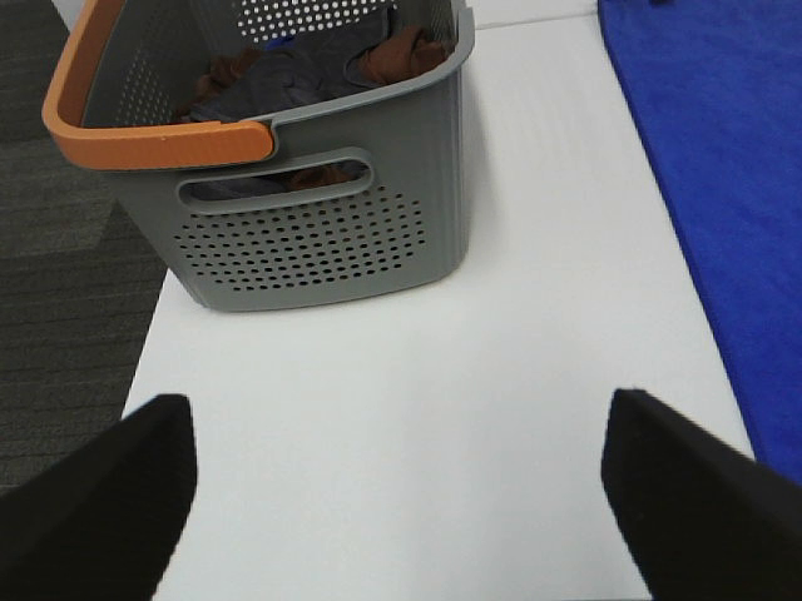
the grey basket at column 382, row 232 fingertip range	31.4cm
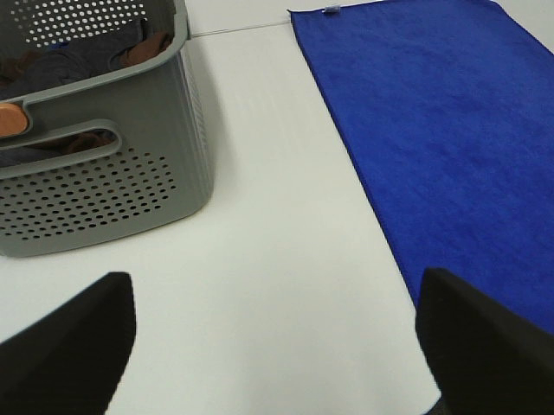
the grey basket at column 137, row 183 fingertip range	29.5cm
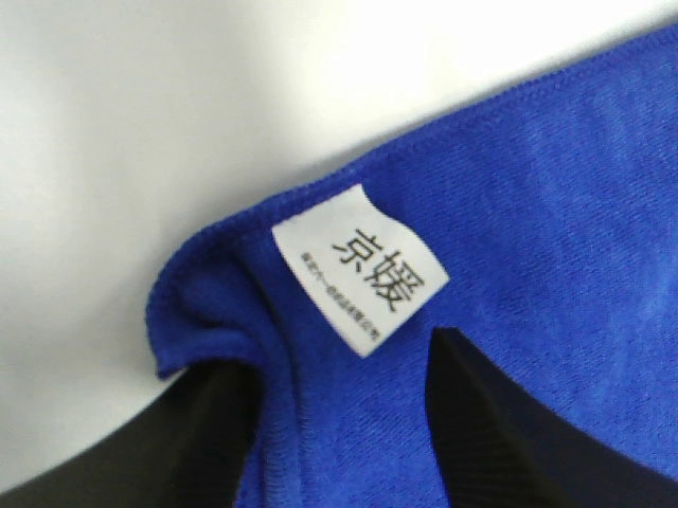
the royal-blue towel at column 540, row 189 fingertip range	7.3cm
